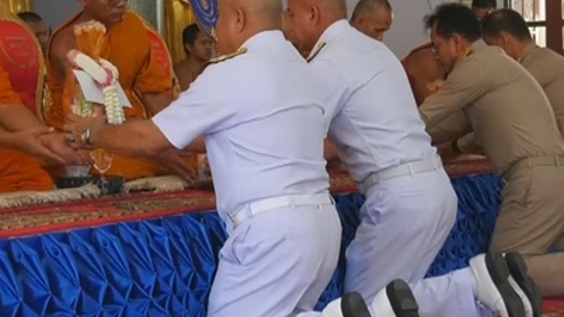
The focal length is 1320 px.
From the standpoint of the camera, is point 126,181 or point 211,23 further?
point 211,23

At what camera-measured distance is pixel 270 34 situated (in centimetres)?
363

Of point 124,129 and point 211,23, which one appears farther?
point 211,23

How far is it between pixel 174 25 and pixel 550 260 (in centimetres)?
479

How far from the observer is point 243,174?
3517 millimetres

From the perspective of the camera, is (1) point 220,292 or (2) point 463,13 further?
(2) point 463,13

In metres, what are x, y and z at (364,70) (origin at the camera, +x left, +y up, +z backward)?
(-0.27, 0.28, -4.28)

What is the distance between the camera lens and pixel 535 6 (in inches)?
399

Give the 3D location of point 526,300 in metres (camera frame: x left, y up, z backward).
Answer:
(-0.78, -0.45, -4.23)

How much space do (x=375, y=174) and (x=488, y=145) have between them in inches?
40.4

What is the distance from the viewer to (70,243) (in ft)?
11.0

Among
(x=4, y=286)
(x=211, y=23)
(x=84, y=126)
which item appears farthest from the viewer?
(x=211, y=23)

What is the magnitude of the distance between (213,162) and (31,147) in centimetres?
82

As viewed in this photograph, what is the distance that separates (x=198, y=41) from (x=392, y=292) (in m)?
5.39

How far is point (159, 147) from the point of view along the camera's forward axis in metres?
3.53

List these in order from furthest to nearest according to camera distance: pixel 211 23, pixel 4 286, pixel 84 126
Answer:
pixel 211 23
pixel 84 126
pixel 4 286

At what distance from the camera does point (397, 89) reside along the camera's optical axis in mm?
4355

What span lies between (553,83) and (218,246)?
8.23 ft

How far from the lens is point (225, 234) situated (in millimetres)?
3899

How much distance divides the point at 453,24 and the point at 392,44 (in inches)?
195

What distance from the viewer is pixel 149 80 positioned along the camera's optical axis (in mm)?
5560

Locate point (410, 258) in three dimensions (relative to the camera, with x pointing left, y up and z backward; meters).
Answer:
(-0.42, -0.33, -4.36)

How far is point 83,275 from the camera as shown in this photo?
3.37 meters
